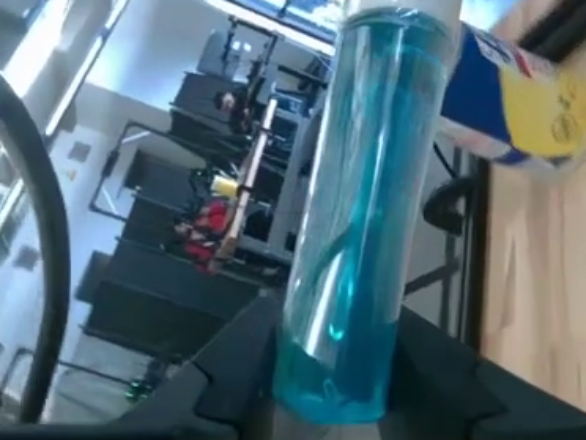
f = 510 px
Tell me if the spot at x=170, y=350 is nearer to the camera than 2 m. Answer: no
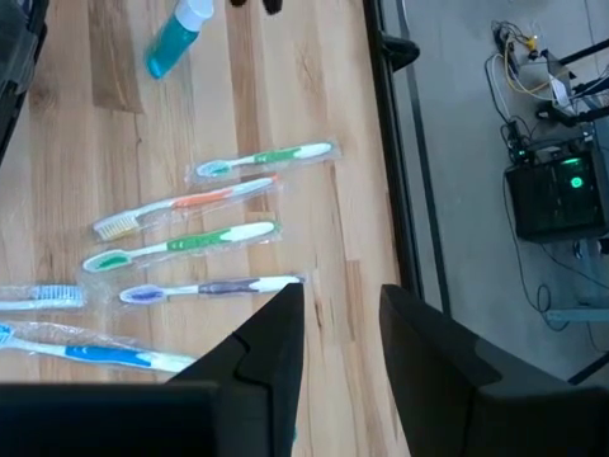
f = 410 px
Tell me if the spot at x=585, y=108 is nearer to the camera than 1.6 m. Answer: no
